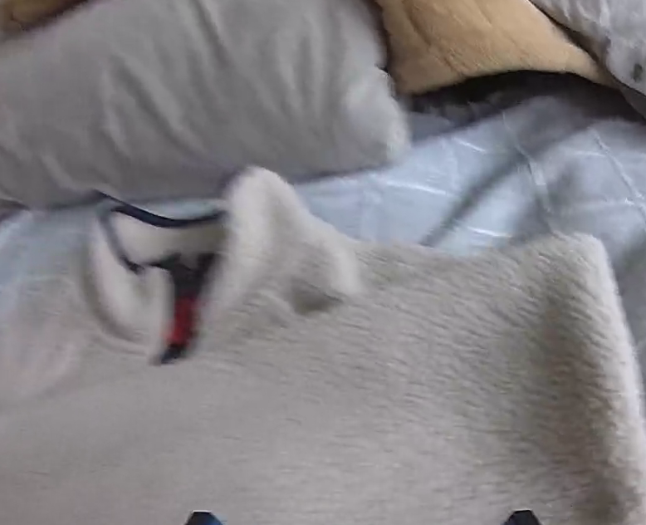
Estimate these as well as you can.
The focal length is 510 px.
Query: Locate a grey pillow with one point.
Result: 144,85
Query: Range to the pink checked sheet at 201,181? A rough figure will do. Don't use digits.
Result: not in this picture
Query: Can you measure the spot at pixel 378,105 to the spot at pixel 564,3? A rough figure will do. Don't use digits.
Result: one hundred ninety-four millimetres
